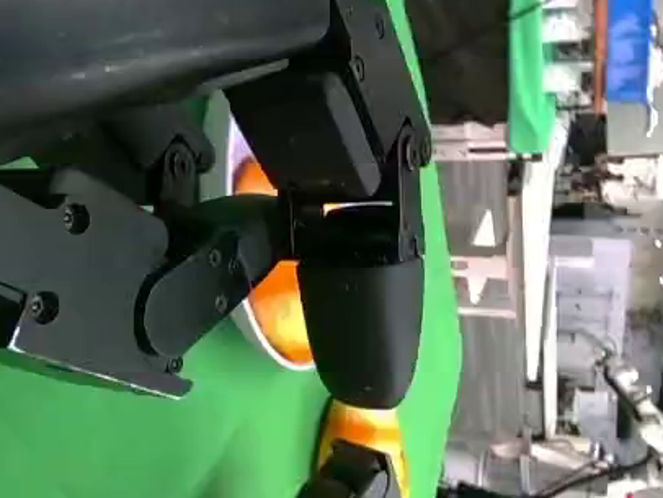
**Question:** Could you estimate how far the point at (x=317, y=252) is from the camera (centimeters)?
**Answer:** Estimated at 15.5 centimeters.

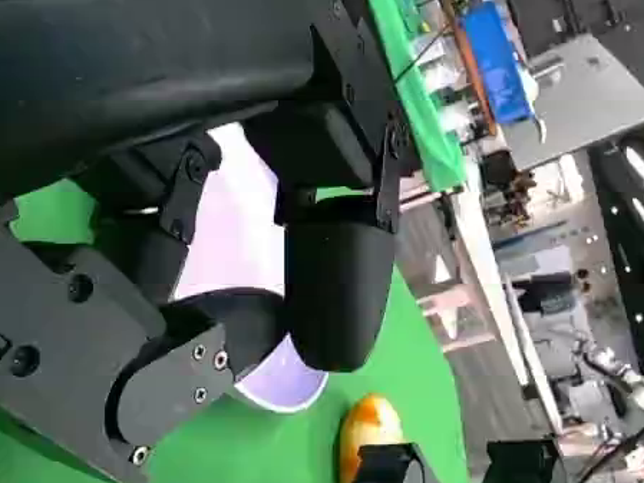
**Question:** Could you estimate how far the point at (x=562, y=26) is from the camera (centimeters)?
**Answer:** Estimated at 230.3 centimeters.

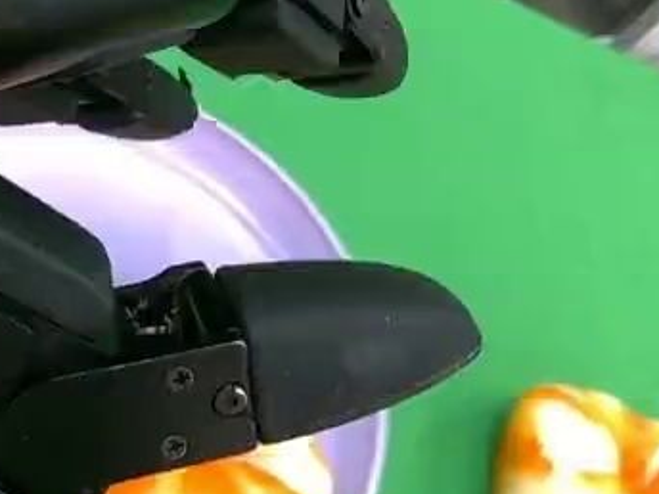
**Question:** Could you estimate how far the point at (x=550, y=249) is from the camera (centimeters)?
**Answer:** Estimated at 38.6 centimeters.

